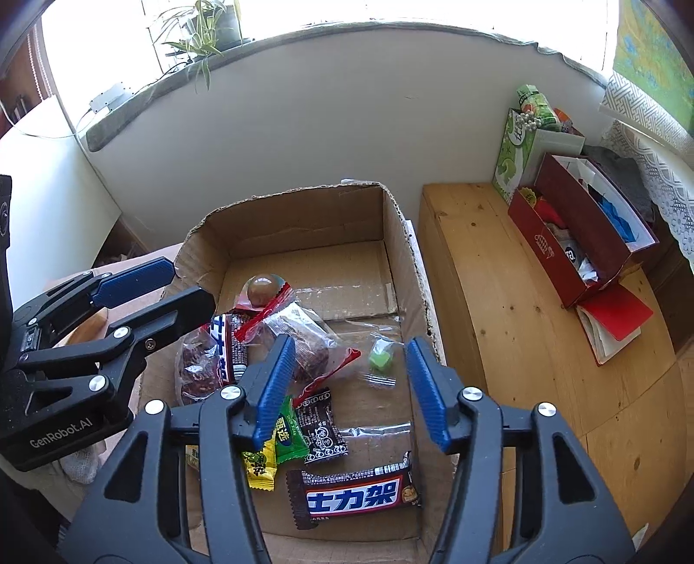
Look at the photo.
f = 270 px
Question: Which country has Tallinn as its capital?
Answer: Estonia

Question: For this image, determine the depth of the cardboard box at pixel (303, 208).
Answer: 21.7 centimeters

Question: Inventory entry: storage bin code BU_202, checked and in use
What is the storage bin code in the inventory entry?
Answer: BU_202

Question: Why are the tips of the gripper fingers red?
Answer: The tips of the gripper fingers are blue, not red.

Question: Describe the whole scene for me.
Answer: A black gripper with blue fingertips is held over an open cardboard box containing wrapped snacks and sweets. To the right is a wooden surface with a dark red box of odds and ends. Behind them are a pale wall and a bright window ledge with a potted plant.

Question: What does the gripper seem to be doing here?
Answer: It seems to be reaching into a cardboard box to pick up packaged snacks.

